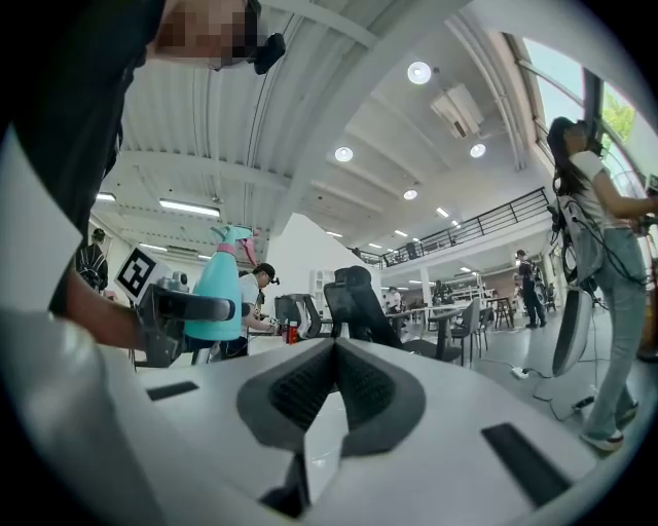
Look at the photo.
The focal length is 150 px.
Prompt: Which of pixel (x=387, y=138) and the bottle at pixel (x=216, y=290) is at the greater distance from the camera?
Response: pixel (x=387, y=138)

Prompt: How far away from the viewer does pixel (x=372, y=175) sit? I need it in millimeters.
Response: 5437 mm

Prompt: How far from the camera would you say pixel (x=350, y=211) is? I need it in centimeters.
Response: 667.3 cm

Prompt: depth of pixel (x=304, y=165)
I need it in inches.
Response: 66.1 in

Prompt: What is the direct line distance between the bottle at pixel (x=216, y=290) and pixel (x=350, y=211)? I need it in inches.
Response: 273.3 in

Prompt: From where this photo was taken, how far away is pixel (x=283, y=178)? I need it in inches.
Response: 81.1 in

